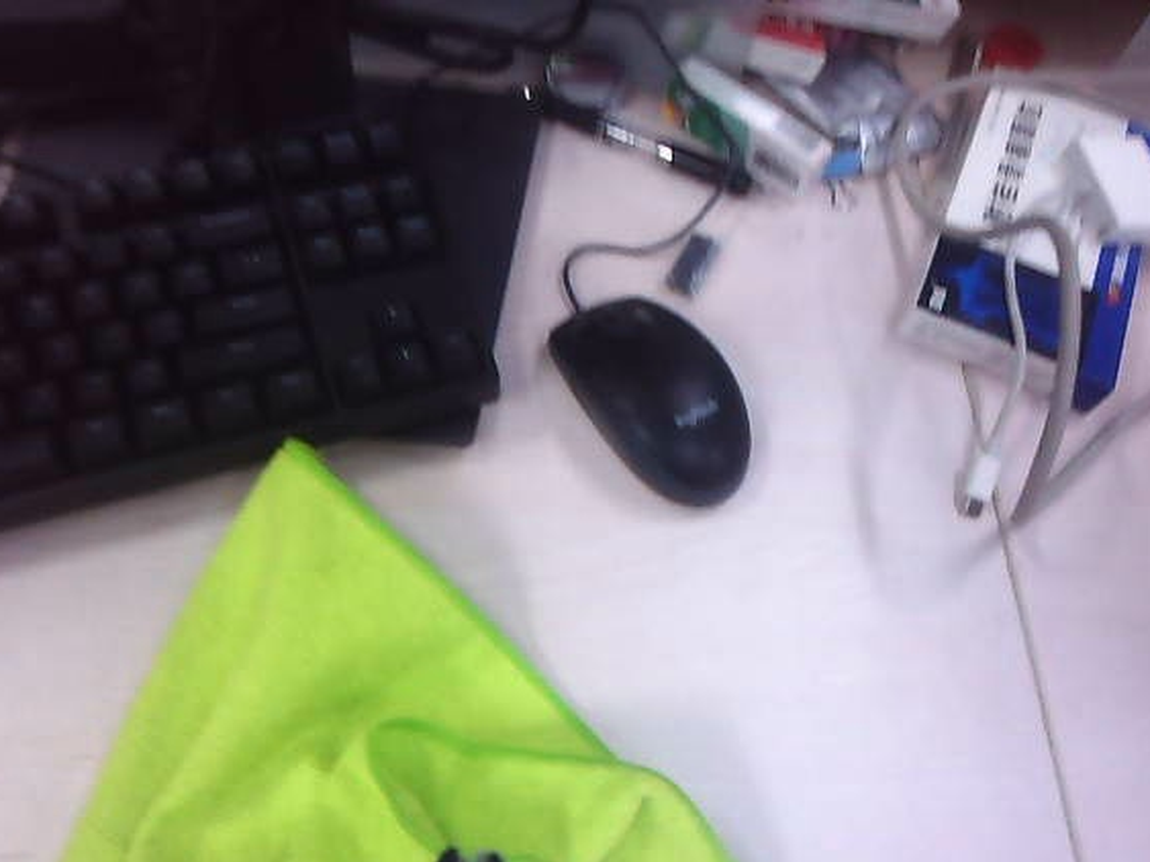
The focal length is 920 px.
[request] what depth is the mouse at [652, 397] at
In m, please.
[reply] 0.384 m
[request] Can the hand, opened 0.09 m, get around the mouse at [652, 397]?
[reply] Yes
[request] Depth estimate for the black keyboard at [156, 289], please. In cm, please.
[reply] 36.7 cm
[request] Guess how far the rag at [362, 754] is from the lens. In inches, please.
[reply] 12.0 in
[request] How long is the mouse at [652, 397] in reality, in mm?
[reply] 105 mm
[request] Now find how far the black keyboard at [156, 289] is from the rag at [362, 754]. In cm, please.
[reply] 20.1 cm
